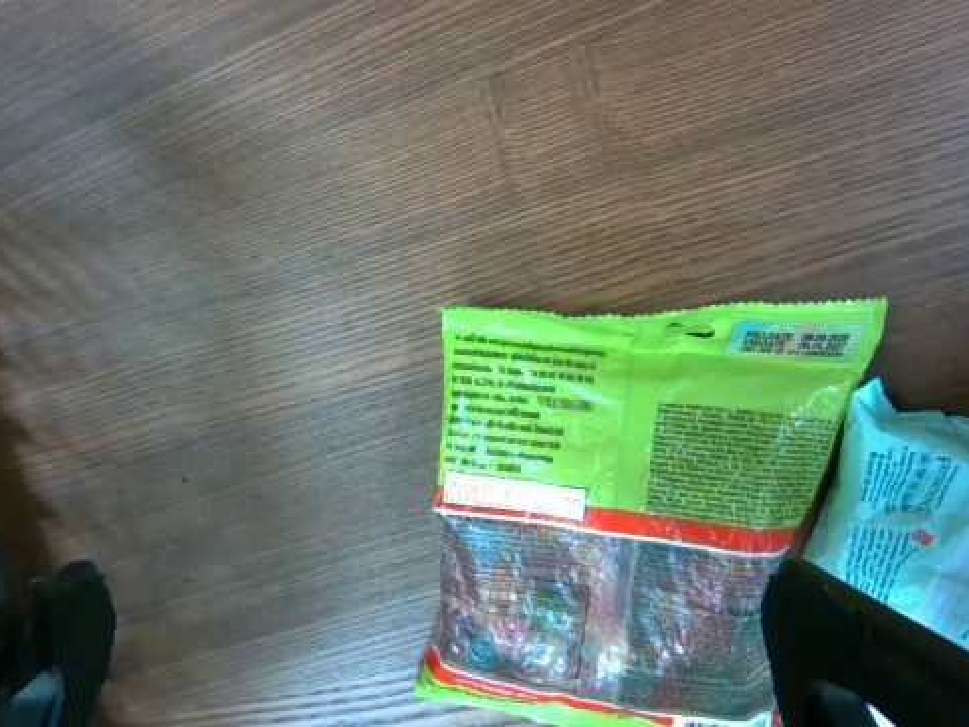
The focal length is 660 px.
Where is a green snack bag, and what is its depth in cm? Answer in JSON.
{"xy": [638, 427], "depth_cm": 22.0}
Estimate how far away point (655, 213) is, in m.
0.238
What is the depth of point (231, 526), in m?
0.277
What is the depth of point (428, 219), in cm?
25.0
